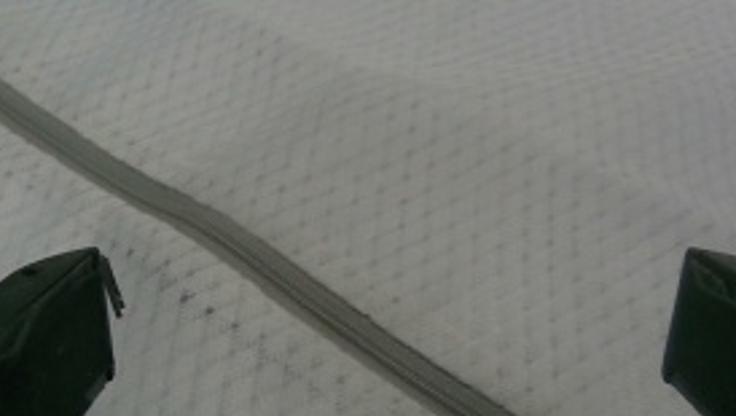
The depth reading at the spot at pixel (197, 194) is 6.7 inches.
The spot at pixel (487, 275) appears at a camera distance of 6.5 inches.
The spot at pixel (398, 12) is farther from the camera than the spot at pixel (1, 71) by 1.3 inches.
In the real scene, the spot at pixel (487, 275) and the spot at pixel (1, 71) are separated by 6.7 inches, point to point.
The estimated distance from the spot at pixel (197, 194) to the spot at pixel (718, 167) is 6.4 inches.
